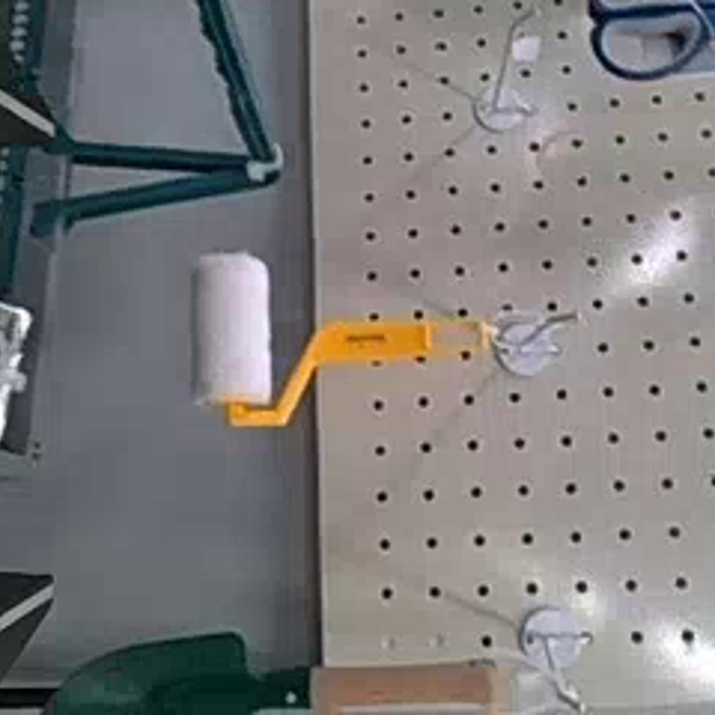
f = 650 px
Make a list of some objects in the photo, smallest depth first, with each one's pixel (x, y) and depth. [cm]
1. green metal bracket: [215, 174], 31.3 cm
2. yellow paint roller: [230, 290], 32.9 cm
3. white pegboard hook: [552, 639], 37.3 cm
4. white pegboard hook: [525, 344], 41.1 cm
5. white pegboard hook: [499, 108], 44.9 cm

